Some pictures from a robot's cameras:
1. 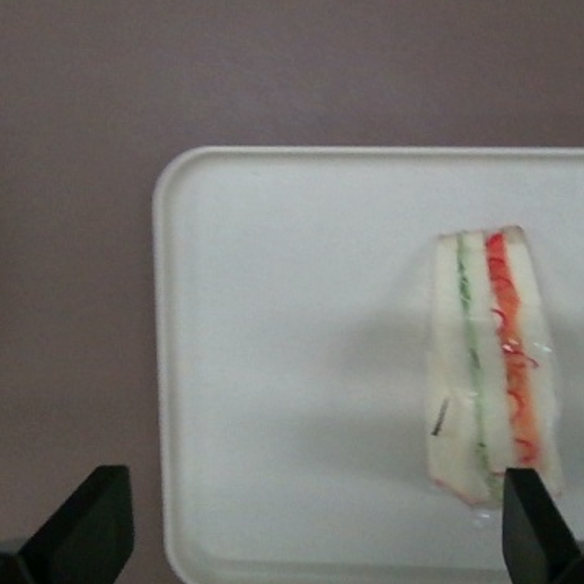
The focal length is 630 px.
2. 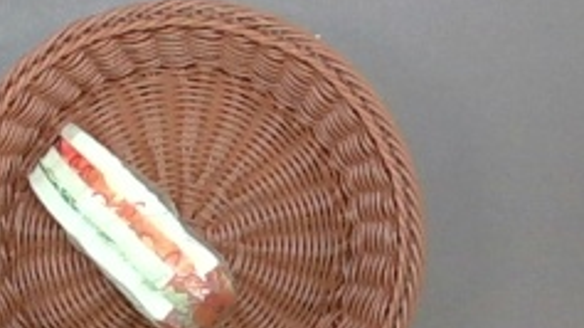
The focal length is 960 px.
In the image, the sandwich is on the left.
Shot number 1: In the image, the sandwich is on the right.
